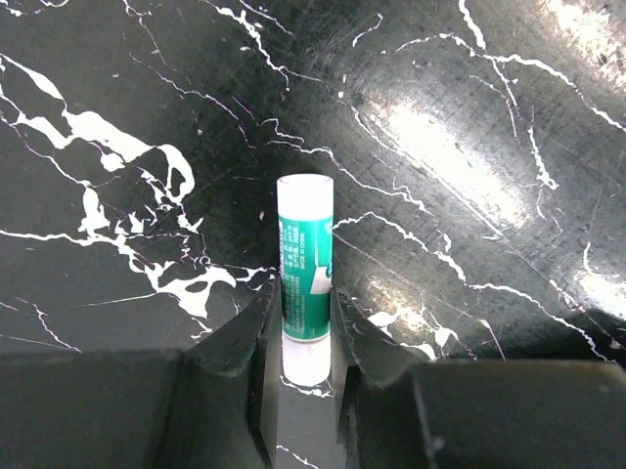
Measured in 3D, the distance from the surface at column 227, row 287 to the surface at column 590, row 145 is 15.4 centimetres.
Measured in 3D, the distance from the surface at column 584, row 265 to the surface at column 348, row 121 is 11.9 centimetres.
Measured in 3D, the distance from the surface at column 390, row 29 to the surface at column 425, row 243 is 8.1 centimetres.
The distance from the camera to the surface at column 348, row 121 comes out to 13.9 centimetres.
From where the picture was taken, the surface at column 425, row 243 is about 15.7 centimetres away.
